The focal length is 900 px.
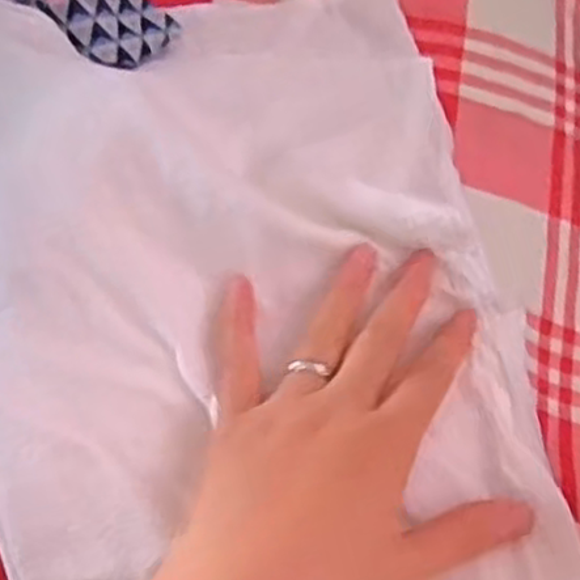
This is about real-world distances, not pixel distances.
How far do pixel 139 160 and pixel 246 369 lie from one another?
9.8cm

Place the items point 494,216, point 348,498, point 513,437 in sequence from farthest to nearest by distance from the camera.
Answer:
point 494,216 → point 513,437 → point 348,498

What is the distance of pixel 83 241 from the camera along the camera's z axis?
37.2 cm

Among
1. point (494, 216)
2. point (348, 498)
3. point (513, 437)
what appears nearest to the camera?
point (348, 498)

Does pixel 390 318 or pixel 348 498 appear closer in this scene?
pixel 348 498

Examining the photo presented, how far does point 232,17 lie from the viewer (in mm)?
482

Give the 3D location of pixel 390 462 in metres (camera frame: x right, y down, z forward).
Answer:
(0.037, 0.064, 0.332)

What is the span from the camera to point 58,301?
369 millimetres

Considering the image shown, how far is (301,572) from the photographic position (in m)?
0.29

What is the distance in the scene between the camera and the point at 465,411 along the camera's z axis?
37.0 cm

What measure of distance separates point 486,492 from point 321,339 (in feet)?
0.30

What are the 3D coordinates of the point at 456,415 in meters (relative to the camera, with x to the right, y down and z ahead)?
(0.068, 0.052, 0.370)

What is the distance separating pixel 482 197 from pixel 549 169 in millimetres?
50

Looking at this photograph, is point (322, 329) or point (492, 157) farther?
point (492, 157)

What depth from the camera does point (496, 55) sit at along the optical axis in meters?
0.49

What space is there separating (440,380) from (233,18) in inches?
9.15

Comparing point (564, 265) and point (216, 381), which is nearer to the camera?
point (216, 381)

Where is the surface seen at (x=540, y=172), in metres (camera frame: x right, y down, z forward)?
(0.124, -0.058, 0.463)

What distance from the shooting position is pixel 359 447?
1.078 ft

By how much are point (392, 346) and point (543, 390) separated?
0.312ft

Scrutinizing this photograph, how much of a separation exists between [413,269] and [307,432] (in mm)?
101

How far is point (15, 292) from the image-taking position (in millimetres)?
371

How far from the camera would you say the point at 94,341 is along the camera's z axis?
369 millimetres
